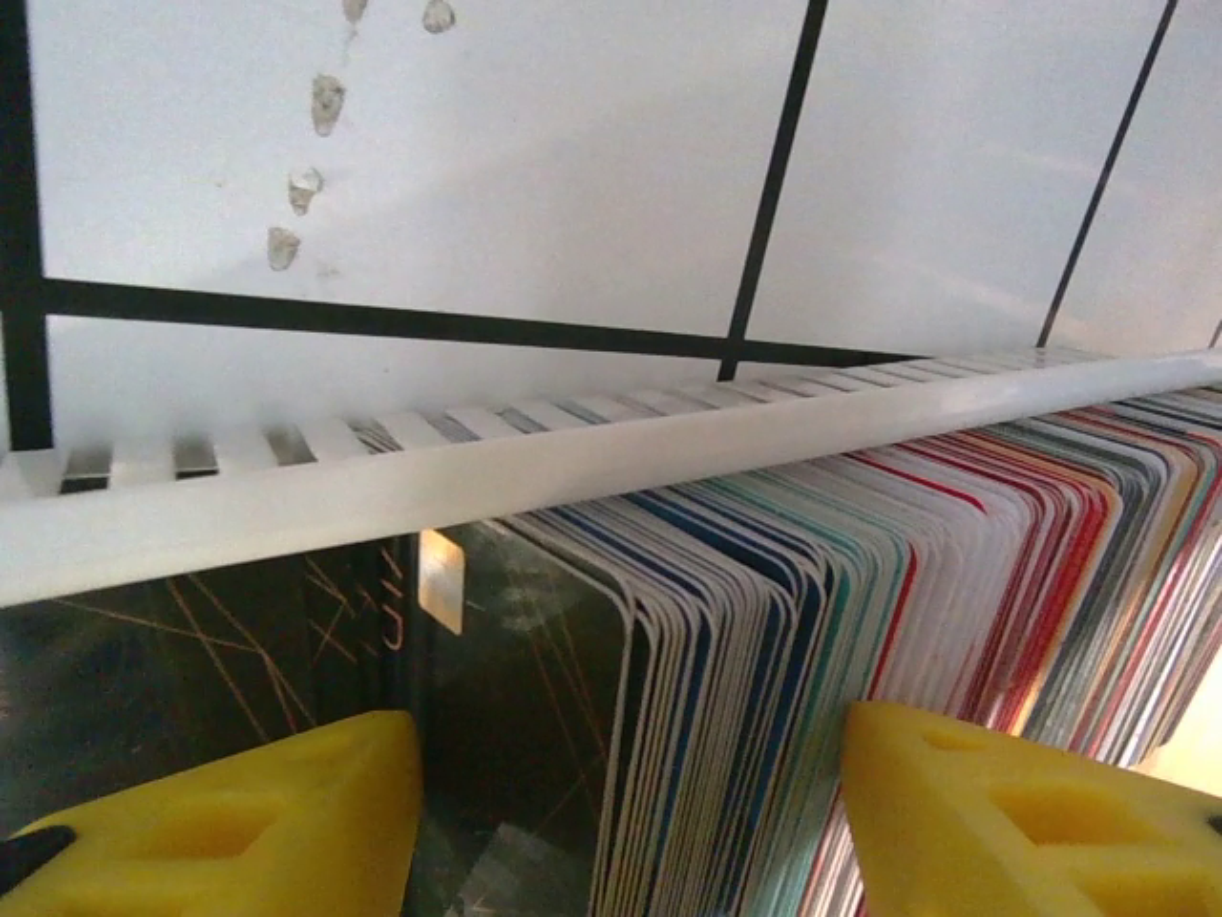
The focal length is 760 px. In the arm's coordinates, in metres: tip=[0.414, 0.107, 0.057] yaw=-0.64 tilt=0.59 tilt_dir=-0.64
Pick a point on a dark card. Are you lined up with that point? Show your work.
Dark card: pixel (516, 728)
Spot straight below the gripper: (627, 745)
Error right in the picture ~ -0.015 m
Error up in the picture ~ 0.011 m
Picture right, in the arm's axes = (cos(yaw), sin(yaw)) = (cos(-0.64), sin(-0.64)) = (0.802, -0.597)
Picture up, in the arm's axes = (-sin(yaw), cos(yaw)) = (0.597, 0.802)
Move = error right * picture right + error up * picture up = -0.015 * (0.802, -0.597) + 0.011 * (0.597, 0.802) = (-0.005, 0.018) m
Goal = tip + move = (0.414, 0.107) + (-0.005, 0.018) = (0.409, 0.125) m
Length of the move = sqrt((-0.005)**2 + 0.018**2) = 0.019 m
Lined up (within 0.02 m)? 0.019 < 0.02, so yes
